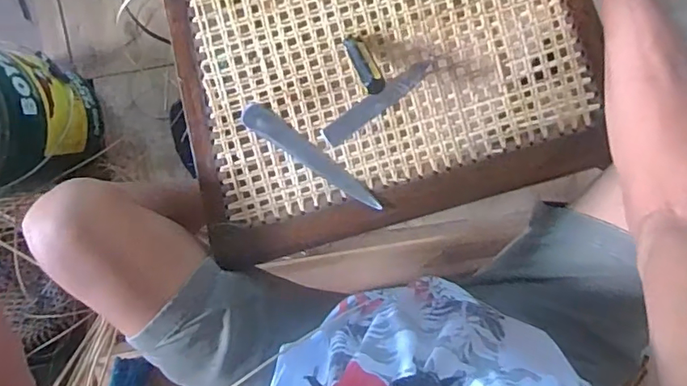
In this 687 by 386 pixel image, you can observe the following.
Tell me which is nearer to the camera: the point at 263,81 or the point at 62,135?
the point at 263,81

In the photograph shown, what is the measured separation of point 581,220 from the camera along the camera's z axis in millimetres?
550

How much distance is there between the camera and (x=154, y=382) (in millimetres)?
702

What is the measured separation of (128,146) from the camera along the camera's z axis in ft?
3.37

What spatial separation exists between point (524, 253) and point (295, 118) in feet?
0.99

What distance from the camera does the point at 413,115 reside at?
21.95 inches

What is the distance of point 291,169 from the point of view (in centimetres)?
56.9

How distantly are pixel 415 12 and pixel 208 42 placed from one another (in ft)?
0.76

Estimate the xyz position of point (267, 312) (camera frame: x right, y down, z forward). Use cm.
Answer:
(-8.8, 13.8, 58.8)

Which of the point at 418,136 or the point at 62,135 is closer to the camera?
the point at 418,136

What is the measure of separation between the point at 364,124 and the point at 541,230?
23.7 centimetres

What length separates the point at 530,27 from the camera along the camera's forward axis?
54.4 centimetres

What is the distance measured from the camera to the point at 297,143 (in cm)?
56.6

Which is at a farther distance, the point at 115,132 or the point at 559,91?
the point at 115,132

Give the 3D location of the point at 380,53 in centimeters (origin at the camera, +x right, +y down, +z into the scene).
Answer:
(4.0, -15.3, 55.8)

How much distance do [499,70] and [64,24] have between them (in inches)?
34.88

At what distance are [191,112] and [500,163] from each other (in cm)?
35.0

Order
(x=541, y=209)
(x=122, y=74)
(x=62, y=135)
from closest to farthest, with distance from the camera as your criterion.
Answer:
(x=541, y=209), (x=62, y=135), (x=122, y=74)

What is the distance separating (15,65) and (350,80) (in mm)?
615

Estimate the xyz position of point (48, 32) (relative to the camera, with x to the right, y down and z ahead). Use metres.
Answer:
(-0.591, -0.321, 1.016)

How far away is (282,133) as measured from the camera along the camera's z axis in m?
0.57

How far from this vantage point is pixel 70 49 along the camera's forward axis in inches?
40.28

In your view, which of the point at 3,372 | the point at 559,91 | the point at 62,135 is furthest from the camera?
the point at 62,135
